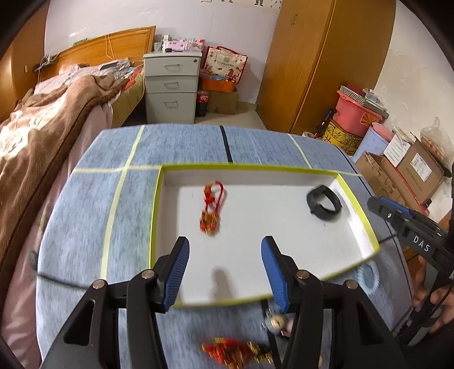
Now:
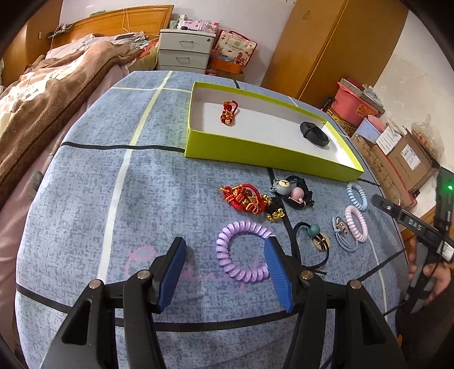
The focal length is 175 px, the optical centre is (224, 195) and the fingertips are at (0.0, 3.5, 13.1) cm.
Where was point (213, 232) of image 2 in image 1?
out of view
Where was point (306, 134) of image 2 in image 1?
[315, 211]
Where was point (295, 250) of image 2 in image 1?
out of view
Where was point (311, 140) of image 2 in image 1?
[319, 216]
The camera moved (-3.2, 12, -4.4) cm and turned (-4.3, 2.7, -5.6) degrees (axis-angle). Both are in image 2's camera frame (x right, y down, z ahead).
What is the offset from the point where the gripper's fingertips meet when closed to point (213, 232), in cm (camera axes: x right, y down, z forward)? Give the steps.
Match in image 1: out of view, so can't triangulate
Estimated depth ~ 13.7 cm
Right of the camera = (x - centre x) * depth / focal length = (213 - 224) * 13.7 / 175 = -0.9 cm
Down from the camera = (y - centre y) * depth / focal length = (232 - 195) * 13.7 / 175 = 2.9 cm
Offset = (right, down, depth) - fingertips = (-0.9, 2.9, 13.7) - (0.0, 3.5, 13.1) = (-0.9, -0.6, 0.6) cm
Would the fingertips close on that exact spot? maybe
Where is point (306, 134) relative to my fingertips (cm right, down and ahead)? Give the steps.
Match in image 1: (315, 211)
Lens distortion: too large to triangulate
Estimated depth ~ 26.5 cm
Right of the camera ~ 14.2 cm
Down from the camera ~ -10.5 cm
Offset = (right, down, depth) - fingertips = (14.2, -10.5, 26.5) - (0.0, 3.5, 13.1) = (14.2, -14.0, 13.4) cm
Would the fingertips close on that exact spot? no
